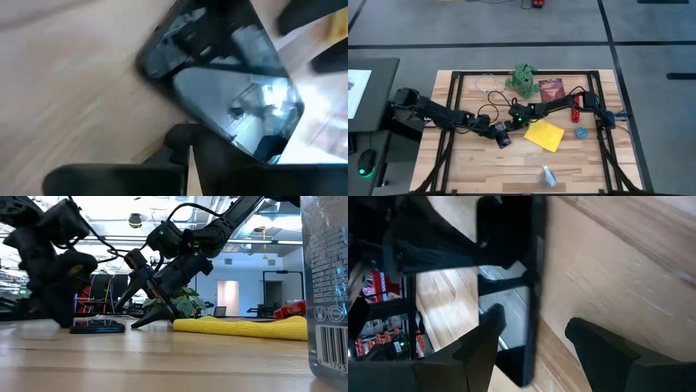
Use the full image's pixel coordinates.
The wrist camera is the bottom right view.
1. Needed: the hand-frame displacement taking the fingertips to the phone at (511, 305).
Left 0.8 inches / up 0.0 inches / forward 1.1 inches
